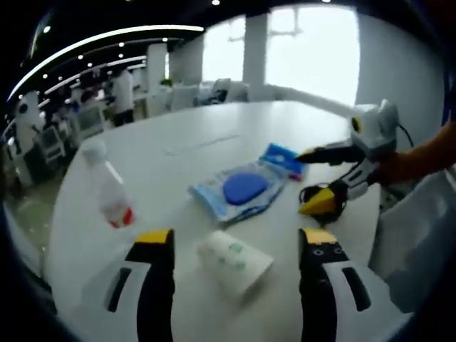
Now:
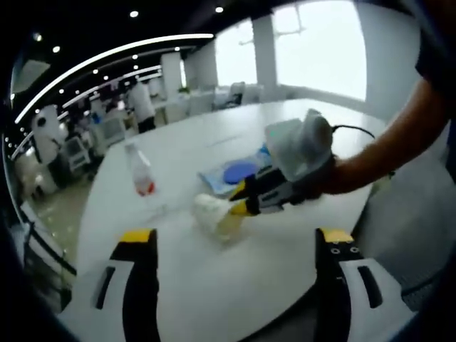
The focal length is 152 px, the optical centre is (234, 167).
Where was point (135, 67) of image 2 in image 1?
[120, 55]
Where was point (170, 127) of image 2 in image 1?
[151, 121]
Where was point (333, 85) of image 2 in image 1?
[322, 89]
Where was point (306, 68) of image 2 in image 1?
[296, 70]
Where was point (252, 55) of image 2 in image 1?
[241, 53]
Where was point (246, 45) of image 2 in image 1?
[235, 42]
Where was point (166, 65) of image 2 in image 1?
[151, 56]
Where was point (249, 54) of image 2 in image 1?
[237, 51]
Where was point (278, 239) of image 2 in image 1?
hidden
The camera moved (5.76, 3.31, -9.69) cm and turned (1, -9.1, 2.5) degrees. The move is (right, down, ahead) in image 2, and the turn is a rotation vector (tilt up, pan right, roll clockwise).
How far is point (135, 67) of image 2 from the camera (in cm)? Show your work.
Same point in image 1: (120, 55)
Lens distortion: too large to triangulate
Estimated depth ≈ 383.4 cm
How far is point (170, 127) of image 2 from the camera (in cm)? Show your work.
Same point in image 1: (151, 121)
Lens distortion: too large to triangulate
Estimated depth ≈ 97.2 cm
